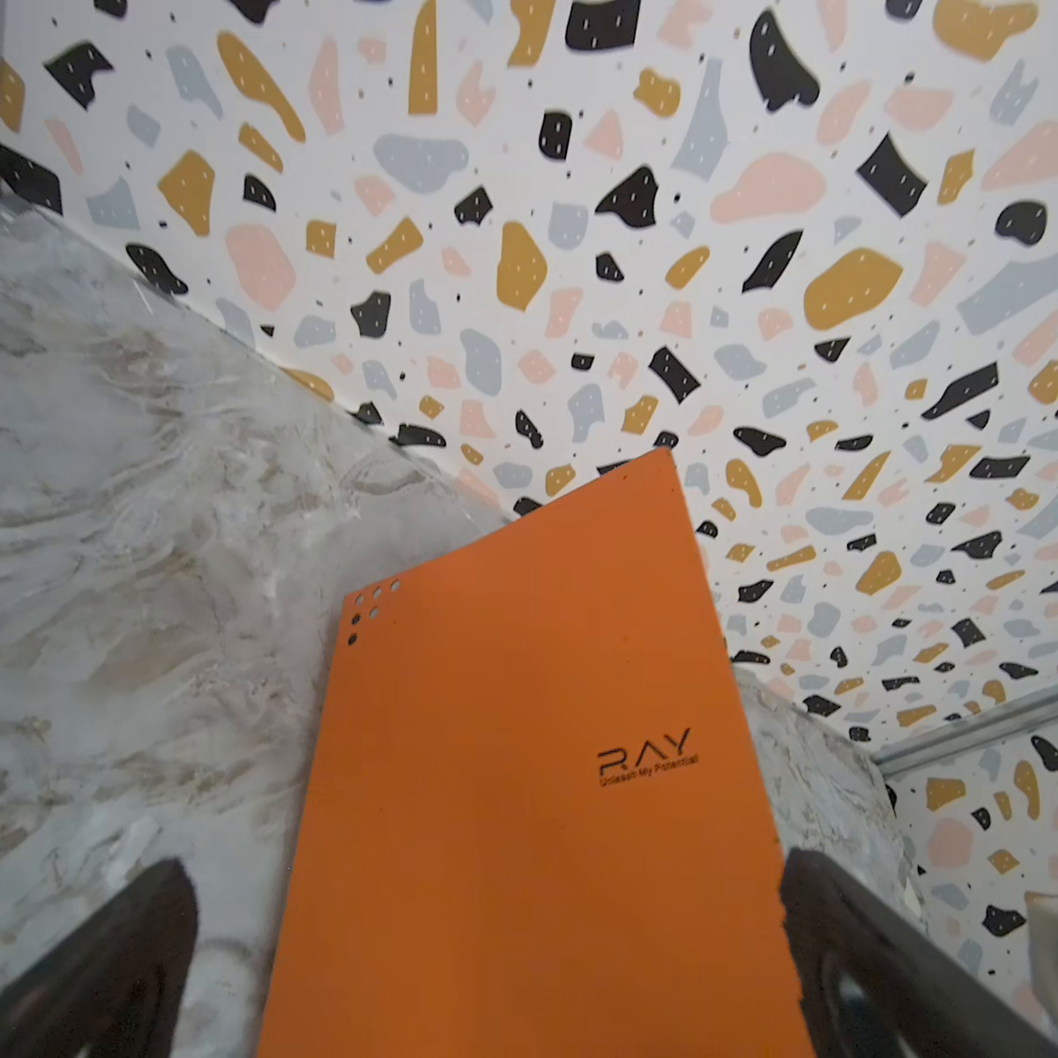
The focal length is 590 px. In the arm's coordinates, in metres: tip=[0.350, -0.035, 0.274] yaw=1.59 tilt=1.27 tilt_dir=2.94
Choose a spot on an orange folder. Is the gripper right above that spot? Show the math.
Orange folder: at (534, 897)
Where the gripper would land: (131, 1046)
Offset right in the image ≈ 0.090 m
Offset up in the image ≈ 0.032 m
Image right, in the arm's axes = (cos(yaw), sin(yaw)) = (cos(1.59), sin(1.59)) = (-0.019, 1.000)
Image up, in the arm's axes = (-sin(yaw), cos(yaw)) = (-1.000, -0.019)
Move = offset right × image right + offset up × image up = 0.090 × (-0.019, 1.000) + 0.032 × (-1.000, -0.019) = (-0.034, 0.089) m
Goal = tip + move = (0.350, -0.035) + (-0.034, 0.089) = (0.316, 0.054) m
Length of the move = √((-0.034)² + 0.089²) = 0.095 m
Lined up (within 0.02 m)? 0.095 ≥ 0.02, so no
